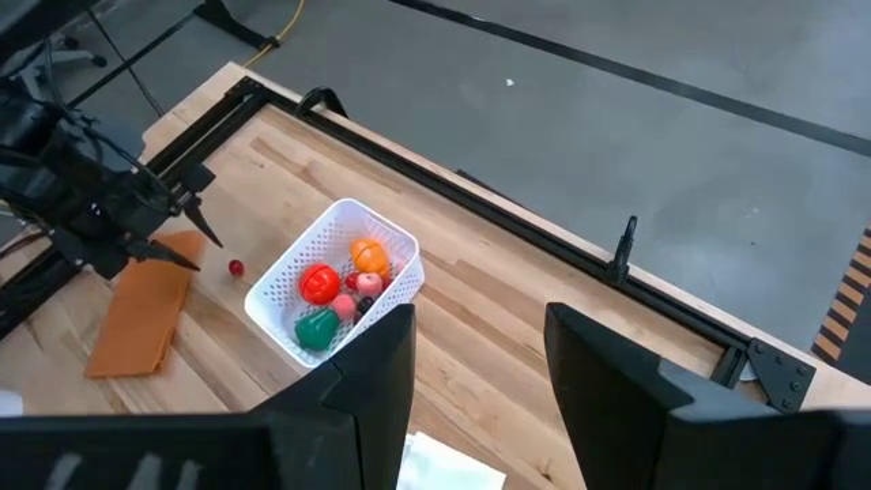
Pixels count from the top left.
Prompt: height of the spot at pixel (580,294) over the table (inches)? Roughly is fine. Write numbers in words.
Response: Zero inches.

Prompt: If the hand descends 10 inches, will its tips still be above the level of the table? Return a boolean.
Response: True.

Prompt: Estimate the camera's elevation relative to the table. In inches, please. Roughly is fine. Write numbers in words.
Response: Twenty-one inches.

